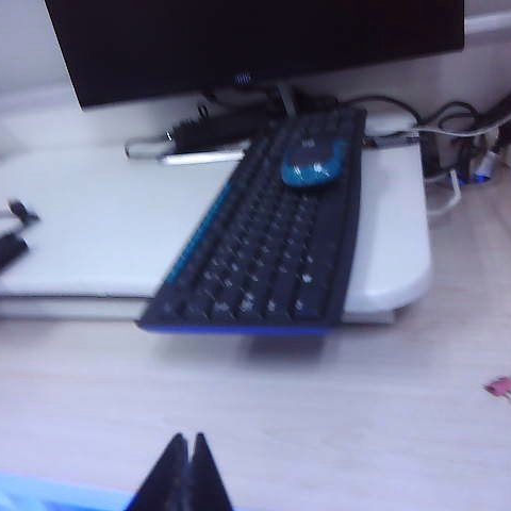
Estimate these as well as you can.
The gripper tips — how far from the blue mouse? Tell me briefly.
It measures 366 mm.
